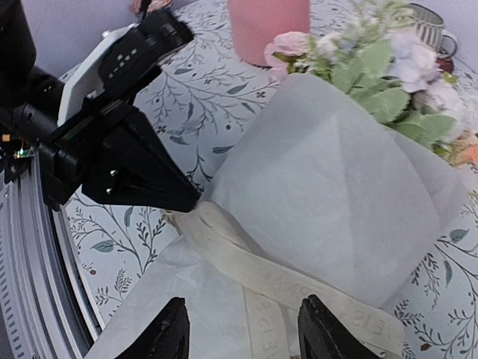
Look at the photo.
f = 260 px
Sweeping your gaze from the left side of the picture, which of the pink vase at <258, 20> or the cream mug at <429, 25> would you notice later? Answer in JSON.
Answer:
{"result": "the cream mug"}
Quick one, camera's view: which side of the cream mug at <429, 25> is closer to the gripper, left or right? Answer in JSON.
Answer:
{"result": "left"}
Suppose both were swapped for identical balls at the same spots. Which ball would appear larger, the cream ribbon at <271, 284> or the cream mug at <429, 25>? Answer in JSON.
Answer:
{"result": "the cream ribbon"}
